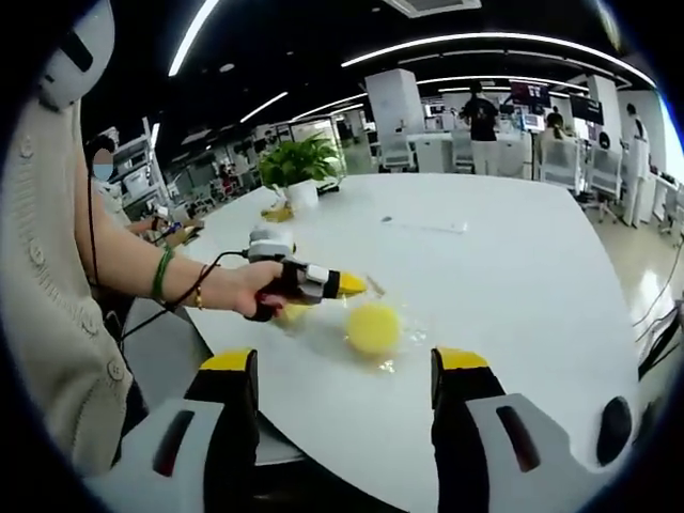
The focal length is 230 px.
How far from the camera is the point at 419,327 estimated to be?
12.97 inches

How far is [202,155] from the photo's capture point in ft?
15.420

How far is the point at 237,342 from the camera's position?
1.265 feet

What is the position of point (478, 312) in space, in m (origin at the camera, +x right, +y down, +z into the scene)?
(0.221, 0.099, 0.315)

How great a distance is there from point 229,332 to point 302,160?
72.2cm

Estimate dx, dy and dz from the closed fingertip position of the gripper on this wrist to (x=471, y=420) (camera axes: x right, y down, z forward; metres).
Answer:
(0.029, -0.003, -0.081)

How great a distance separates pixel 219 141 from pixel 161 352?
6.287 m

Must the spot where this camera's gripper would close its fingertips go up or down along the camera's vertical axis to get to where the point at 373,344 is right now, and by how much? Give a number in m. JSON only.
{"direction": "down", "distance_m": 0.070}

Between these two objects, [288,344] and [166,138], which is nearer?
[288,344]

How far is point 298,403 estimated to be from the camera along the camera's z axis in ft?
0.853

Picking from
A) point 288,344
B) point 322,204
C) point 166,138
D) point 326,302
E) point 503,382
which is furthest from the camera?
point 166,138

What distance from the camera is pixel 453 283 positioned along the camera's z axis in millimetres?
389

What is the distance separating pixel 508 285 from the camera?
336 millimetres

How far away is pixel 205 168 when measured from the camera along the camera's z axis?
15.977ft

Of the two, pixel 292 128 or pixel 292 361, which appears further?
pixel 292 128

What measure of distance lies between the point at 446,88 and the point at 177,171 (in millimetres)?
7397

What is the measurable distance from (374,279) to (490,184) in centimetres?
74.0

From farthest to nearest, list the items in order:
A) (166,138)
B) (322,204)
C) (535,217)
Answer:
(166,138)
(322,204)
(535,217)

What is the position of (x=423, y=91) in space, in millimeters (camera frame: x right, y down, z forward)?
(2111, -4288, 4572)

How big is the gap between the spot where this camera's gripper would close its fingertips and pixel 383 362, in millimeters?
200

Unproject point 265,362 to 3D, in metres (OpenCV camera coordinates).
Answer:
(-0.134, 0.187, 0.334)

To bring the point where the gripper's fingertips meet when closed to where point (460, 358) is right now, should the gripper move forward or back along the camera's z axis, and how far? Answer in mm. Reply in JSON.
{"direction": "back", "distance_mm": 42}

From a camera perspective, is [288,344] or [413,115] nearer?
[288,344]

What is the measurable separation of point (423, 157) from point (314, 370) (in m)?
3.296

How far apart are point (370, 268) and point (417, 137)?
10.457 feet

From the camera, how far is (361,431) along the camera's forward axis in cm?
21.0

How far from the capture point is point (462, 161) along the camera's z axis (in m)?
2.757
